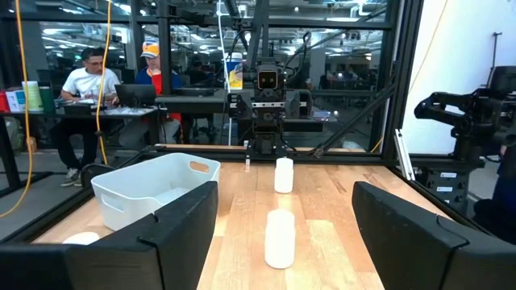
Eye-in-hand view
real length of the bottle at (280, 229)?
Tip to tip, the bottle at (280, 229) measures about 78 millimeters.
